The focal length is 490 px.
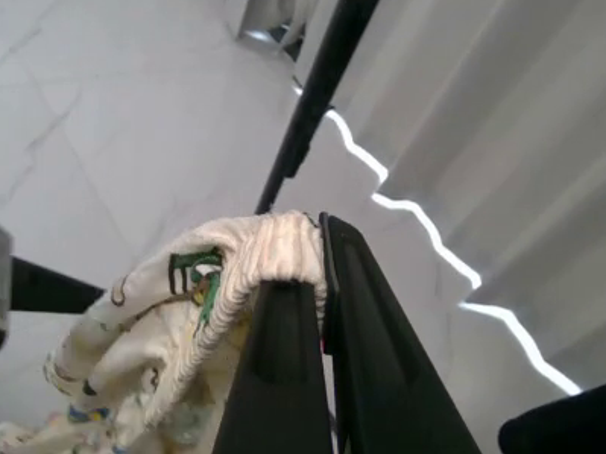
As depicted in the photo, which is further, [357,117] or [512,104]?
[357,117]

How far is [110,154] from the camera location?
1.277 metres

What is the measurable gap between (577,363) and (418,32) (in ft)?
3.125

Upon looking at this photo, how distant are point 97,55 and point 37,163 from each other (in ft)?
1.616

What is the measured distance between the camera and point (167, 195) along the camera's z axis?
1261 mm

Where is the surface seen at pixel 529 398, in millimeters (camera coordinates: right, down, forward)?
(565, 431, 1252)

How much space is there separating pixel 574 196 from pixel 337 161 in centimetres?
67.0

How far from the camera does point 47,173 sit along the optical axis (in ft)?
3.825

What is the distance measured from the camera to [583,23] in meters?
1.068

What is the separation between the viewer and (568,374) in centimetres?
130.0

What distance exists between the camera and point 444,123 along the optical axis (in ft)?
4.509

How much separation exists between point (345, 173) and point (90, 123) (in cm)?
75.5

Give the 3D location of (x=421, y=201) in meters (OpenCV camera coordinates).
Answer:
(0.357, -0.079, 1.530)

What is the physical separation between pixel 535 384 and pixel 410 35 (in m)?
0.976

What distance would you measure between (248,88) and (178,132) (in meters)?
0.345

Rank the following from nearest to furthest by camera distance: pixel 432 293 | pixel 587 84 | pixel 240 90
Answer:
pixel 587 84, pixel 432 293, pixel 240 90

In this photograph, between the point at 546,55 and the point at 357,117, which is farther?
the point at 357,117

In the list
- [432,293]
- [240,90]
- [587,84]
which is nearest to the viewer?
[587,84]

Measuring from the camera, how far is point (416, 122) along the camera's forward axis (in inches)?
56.76

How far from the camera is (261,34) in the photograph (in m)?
1.818

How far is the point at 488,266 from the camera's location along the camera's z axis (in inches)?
54.91

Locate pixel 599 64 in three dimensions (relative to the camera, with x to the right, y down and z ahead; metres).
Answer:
(0.614, -0.338, 1.069)

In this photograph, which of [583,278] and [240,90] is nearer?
[583,278]
